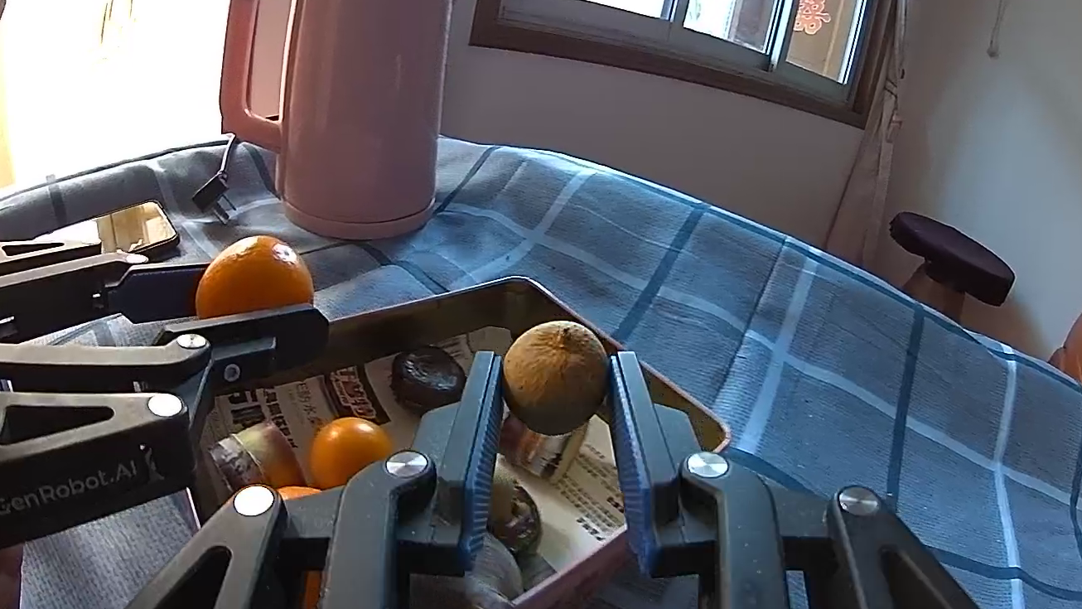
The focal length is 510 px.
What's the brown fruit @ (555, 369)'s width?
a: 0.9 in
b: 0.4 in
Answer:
a
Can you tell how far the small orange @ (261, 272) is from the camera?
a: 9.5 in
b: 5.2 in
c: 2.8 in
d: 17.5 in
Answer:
b
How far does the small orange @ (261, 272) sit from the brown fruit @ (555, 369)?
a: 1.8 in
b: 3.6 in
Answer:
b
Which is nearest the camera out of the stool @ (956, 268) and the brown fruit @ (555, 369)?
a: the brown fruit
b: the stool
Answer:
a
